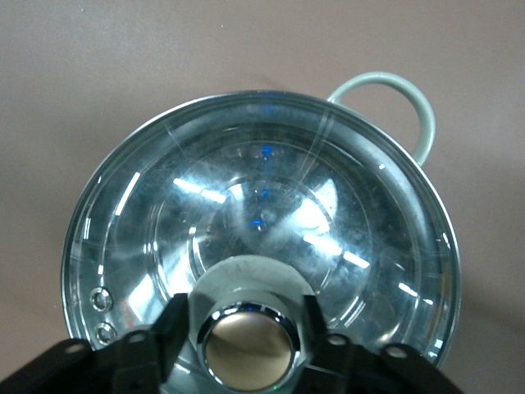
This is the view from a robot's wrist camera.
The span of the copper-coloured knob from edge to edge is 1.5 in.
